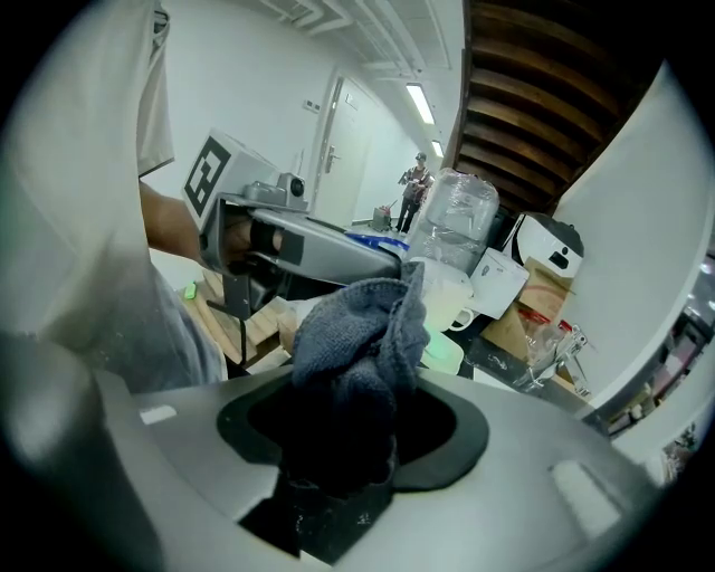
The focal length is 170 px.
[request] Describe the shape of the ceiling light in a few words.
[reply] long and narrow, rectangular
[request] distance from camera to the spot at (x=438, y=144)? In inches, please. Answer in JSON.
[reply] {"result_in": 117.8}
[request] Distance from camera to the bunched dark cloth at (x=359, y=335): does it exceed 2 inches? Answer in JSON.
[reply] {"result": true}
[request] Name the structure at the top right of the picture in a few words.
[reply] underside of a wooden staircase
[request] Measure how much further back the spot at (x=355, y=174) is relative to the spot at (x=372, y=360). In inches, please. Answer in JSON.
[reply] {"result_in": 85.8}
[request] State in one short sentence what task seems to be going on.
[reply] Someone is using hand-held grippers to handle a dark cloth.
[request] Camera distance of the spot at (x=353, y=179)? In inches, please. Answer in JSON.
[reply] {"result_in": 89.8}
